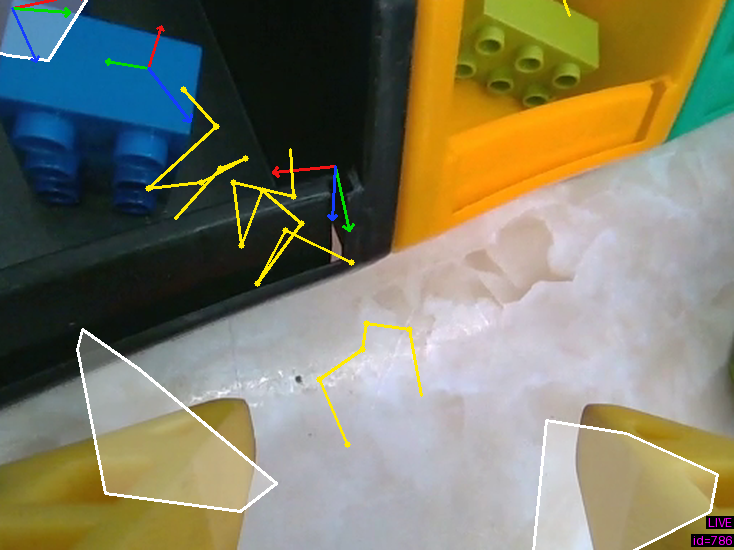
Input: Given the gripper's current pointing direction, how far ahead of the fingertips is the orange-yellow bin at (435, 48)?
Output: 4.4cm.
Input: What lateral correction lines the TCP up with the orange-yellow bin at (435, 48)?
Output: Right: 0.4cm.
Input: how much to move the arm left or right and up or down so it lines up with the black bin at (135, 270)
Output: Left: 5.1cm; up: 1.9cm.
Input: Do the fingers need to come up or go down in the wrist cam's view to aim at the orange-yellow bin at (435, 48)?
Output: Up.
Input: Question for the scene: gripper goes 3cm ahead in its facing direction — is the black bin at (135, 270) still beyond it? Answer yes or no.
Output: No.
